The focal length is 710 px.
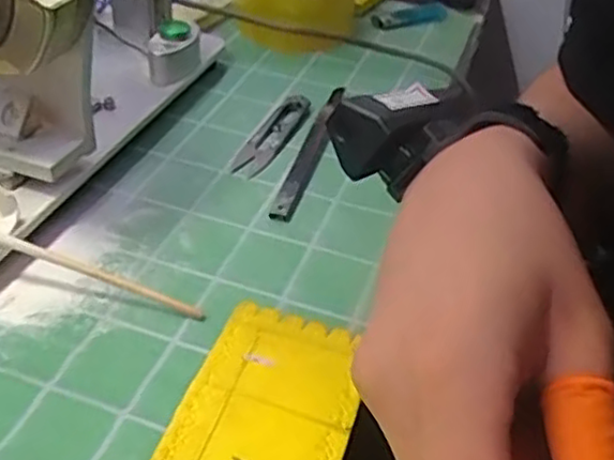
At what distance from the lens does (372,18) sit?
637mm

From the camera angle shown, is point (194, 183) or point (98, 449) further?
point (194, 183)

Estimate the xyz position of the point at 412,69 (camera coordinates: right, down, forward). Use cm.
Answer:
(8.5, -13.1, 58.2)

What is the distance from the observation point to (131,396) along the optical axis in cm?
31.7

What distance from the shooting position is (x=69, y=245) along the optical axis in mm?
388

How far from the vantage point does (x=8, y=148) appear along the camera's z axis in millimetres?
384

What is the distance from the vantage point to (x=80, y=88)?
1.227 ft

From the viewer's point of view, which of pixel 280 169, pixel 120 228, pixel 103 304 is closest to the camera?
pixel 103 304

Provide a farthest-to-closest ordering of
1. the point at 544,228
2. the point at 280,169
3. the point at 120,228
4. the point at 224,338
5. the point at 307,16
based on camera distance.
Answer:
the point at 307,16
the point at 280,169
the point at 120,228
the point at 224,338
the point at 544,228

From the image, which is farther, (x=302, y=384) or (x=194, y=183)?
(x=194, y=183)

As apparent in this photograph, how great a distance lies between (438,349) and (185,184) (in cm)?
27.5

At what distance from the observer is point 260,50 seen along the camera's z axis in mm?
583

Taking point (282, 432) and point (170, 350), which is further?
point (170, 350)

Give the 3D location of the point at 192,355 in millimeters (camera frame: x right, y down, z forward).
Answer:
(-55, 60, 340)

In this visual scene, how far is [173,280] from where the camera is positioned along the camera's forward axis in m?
0.375

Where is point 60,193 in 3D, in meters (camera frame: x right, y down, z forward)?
(-0.137, -0.021, 0.395)

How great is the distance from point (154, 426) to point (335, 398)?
8.0 cm

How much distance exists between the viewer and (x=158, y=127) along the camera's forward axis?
0.479m

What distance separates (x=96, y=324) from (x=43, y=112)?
130 mm

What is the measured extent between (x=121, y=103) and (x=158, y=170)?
55 millimetres

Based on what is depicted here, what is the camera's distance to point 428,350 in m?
0.200

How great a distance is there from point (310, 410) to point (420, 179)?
4.10 inches

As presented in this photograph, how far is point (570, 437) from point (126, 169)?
1.065 feet
